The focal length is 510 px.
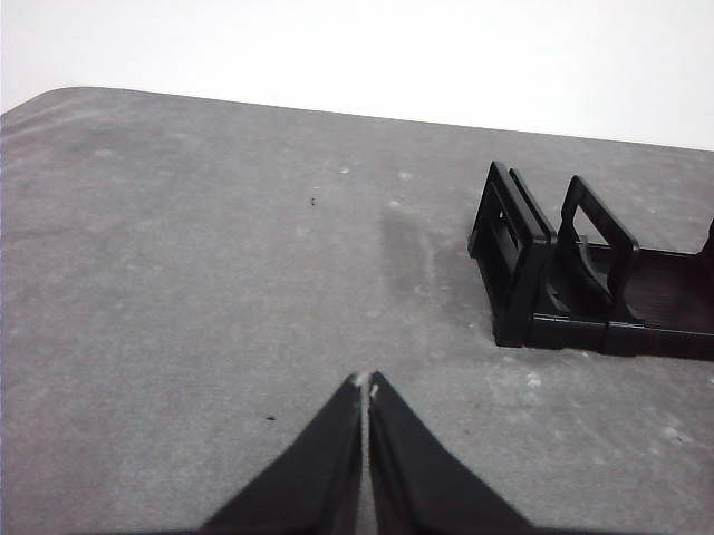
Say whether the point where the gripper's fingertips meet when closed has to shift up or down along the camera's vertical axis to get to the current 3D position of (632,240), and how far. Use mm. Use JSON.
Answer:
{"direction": "up", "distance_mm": 46}

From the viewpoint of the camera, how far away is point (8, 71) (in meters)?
0.677

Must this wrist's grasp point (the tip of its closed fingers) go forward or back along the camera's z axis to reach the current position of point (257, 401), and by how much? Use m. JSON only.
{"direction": "forward", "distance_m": 0.140}

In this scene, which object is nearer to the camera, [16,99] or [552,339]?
[552,339]

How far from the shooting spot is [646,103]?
711 millimetres

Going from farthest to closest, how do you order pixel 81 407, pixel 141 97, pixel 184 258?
1. pixel 141 97
2. pixel 184 258
3. pixel 81 407

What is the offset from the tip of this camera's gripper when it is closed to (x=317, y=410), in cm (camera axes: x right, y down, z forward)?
(-2.6, 4.5, 13.9)

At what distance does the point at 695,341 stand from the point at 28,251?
45.0 cm

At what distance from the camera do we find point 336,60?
0.674m

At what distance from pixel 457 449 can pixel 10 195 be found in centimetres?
40.4

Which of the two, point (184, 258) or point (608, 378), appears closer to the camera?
point (608, 378)

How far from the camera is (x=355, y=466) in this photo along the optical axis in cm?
10.3

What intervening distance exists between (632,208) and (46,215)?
548 mm

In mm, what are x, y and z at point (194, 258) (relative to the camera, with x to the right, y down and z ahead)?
(-124, -7, 368)

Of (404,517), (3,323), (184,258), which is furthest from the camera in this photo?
(184,258)

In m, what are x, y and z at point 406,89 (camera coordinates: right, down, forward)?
(0.056, -0.245, 0.696)

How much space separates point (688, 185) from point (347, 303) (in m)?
0.503

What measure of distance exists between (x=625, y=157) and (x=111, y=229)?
62.4 centimetres

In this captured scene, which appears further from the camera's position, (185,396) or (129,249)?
(129,249)

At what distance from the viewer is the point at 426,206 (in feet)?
1.592

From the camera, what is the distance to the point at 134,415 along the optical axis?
0.248 meters

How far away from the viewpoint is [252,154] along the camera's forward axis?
0.547m

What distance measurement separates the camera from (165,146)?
0.540 m

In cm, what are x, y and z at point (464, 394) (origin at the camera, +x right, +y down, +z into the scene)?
(5.5, 7.1, 28.4)

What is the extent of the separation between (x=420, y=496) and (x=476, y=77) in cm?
69.6

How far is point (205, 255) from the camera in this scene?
1.223 feet

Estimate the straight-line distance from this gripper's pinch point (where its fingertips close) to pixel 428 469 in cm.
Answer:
4.5
